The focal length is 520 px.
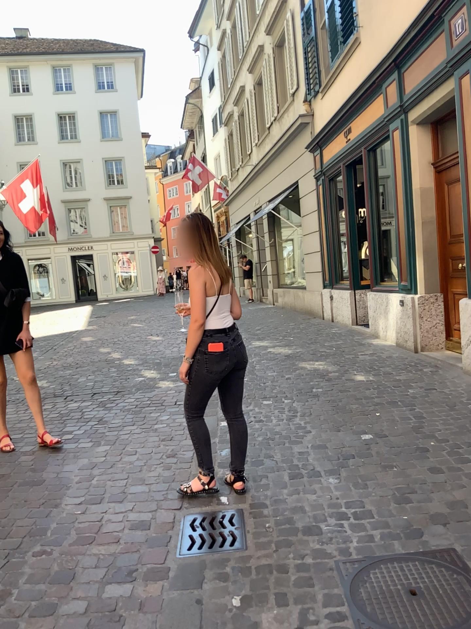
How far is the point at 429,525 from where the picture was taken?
2.40 metres

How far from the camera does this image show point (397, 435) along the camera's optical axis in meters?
3.58

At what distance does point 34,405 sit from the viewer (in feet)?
12.6

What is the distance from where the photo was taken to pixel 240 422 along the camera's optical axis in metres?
2.94

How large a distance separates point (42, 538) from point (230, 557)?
96cm

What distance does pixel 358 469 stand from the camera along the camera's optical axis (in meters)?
3.08

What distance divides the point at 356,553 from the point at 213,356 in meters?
1.15

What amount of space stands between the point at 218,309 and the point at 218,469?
42.6 inches

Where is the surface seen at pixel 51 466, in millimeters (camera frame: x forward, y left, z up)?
(3494, 1236, -1029)

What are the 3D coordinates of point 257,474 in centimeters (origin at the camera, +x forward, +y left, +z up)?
(316, -13, -97)

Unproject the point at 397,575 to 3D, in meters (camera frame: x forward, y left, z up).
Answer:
(2.07, -0.64, -1.04)

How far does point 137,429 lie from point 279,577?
2.21 meters

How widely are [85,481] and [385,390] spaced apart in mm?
2705

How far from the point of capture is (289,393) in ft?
16.1

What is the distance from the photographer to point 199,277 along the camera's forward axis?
2826mm

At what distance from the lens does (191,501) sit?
112 inches

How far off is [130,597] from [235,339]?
4.39ft

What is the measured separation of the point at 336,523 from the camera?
2.50 meters

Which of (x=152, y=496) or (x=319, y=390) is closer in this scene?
(x=152, y=496)
